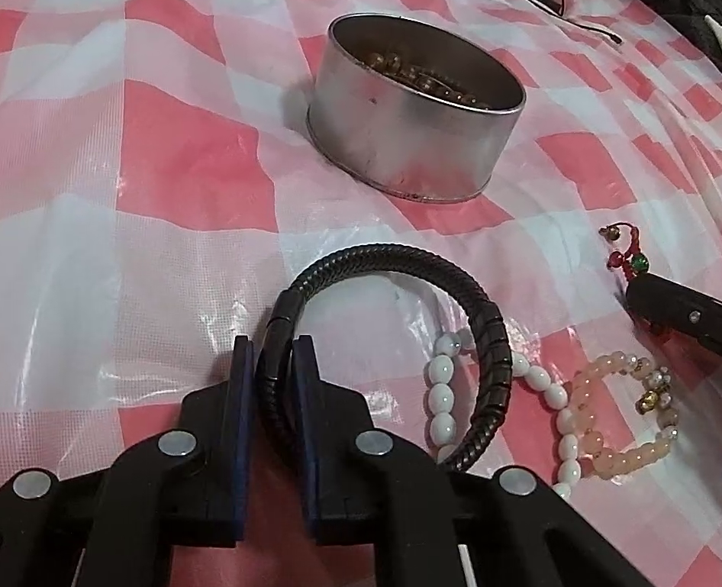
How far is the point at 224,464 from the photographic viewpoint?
0.075 meters

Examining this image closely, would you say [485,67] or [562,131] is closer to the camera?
[485,67]

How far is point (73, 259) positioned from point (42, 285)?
0.036 feet

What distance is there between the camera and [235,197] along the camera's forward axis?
0.465ft

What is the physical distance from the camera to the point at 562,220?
21.2 centimetres

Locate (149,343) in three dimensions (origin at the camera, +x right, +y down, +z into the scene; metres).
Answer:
(-0.051, 0.013, 0.107)

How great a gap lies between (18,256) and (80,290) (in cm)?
2.0

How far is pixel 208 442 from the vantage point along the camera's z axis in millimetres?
80

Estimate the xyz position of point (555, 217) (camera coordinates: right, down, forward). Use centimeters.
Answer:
(9.4, -3.3, 21.1)

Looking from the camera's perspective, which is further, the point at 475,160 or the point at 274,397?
the point at 475,160

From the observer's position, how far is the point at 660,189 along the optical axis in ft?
0.885

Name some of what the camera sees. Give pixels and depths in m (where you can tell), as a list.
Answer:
- round metal tin [413,111]: 0.170 m
- pink bead bracelet [615,427]
- black braided bracelet [485,339]
- white bead bracelet [444,409]

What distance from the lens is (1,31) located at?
144mm

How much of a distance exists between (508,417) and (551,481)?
0.027m

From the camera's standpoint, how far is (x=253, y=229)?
0.455 feet

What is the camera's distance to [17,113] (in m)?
0.118

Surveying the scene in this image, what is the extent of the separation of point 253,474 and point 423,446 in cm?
4.7

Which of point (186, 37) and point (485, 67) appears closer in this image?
point (186, 37)
